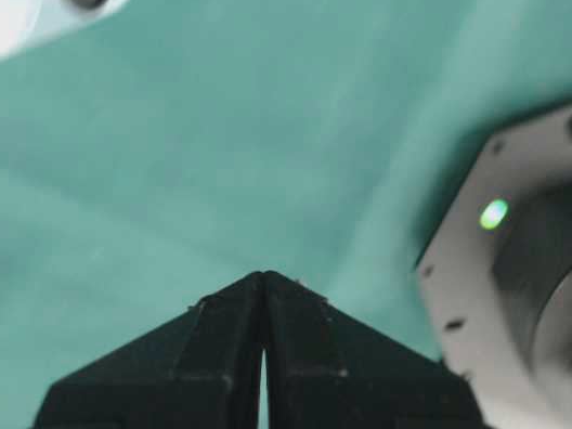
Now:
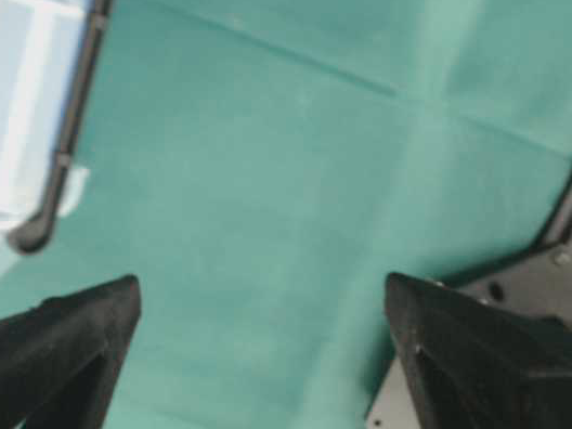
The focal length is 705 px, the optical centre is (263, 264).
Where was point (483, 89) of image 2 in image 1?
out of view
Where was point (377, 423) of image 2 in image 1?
[426, 273]
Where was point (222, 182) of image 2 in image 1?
out of view
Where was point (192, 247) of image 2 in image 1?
[249, 68]
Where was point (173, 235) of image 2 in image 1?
[230, 54]
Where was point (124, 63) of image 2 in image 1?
out of view
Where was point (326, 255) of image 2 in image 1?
[391, 86]
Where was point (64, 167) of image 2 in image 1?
out of view
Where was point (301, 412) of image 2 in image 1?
[348, 260]
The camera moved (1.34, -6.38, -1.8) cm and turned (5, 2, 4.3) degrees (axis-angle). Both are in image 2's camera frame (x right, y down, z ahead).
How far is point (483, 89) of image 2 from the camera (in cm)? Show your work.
In image 1: out of view, so can't triangulate
Depth ≈ 38.7 cm
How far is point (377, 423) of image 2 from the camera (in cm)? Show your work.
In image 1: (426, 273)
Lens distortion: small
Corrected for the turn = (426, 273) rotated by (-5, -2, -4.3) degrees = (403, 323)
Disparity in y = 323 - 423 = -100 px
Pixels from centre = 323 - 264 = 59 px
Depth = (focal length * move down - pixels from centre * move ahead) / disparity = (705 * (-6.38) - 59 * (-1.8)) / (-100) = (-4497.9 - (-106.2)) / (-100) = -4391.7 / (-100) = 43.9 cm
